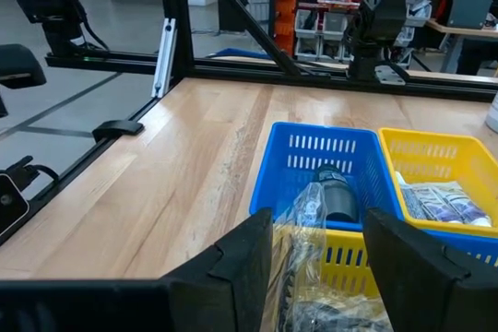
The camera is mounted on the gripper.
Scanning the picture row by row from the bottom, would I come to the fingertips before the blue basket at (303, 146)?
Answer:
yes
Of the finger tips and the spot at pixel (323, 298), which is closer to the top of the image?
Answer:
the finger tips
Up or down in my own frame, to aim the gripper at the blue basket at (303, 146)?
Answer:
down
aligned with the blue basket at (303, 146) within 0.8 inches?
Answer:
no
